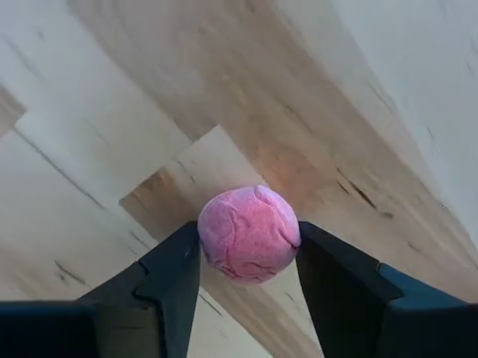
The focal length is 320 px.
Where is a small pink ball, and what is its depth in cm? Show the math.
Position in the image: (249, 231)
Endpoints: (203, 248), (297, 221)
Span in pixels = sqrt((297 - 203)^2 + (248 - 221)^2) = 98 px
Actual span: about 3.0 cm
Distance from the camera = focal length * actual span / span in pixels = 320 * 3.0 / 98 = 9.8 cm
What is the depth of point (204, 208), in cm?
10.1
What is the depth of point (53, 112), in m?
0.100
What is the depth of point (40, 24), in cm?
9.1
